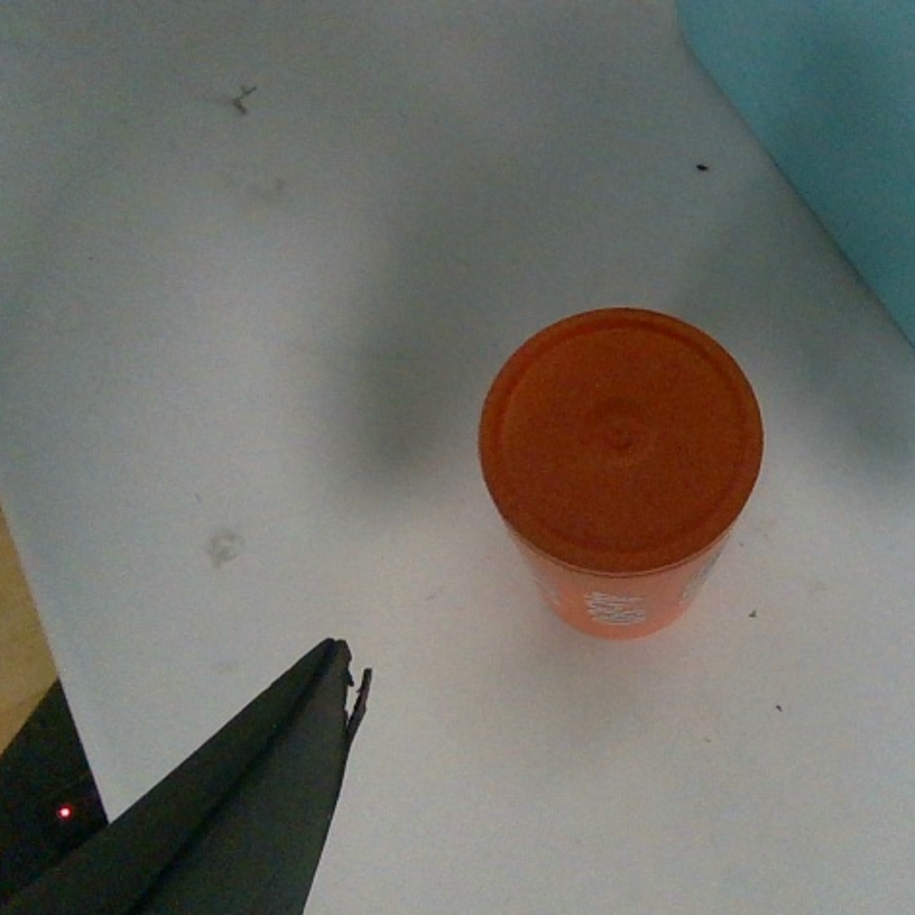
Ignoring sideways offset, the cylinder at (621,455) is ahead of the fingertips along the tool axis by 30 millimetres.
